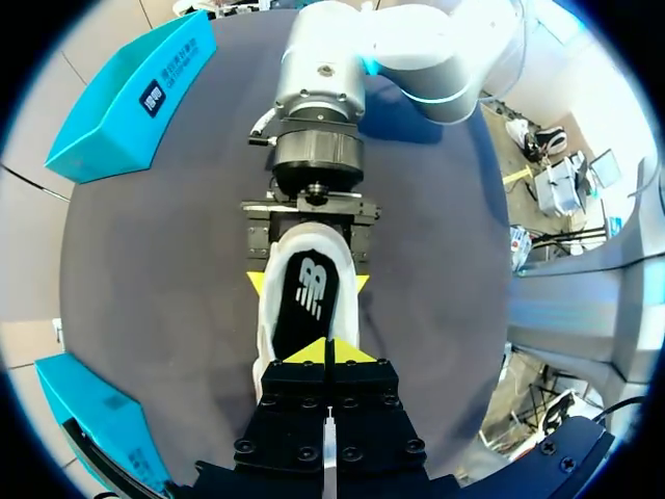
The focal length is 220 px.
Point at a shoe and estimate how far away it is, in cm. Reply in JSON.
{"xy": [308, 300], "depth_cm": 22.1}
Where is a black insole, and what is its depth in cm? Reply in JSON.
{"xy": [310, 280], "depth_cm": 22.2}
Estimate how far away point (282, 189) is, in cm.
19.1
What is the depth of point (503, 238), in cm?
30.0
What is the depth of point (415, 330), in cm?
26.6
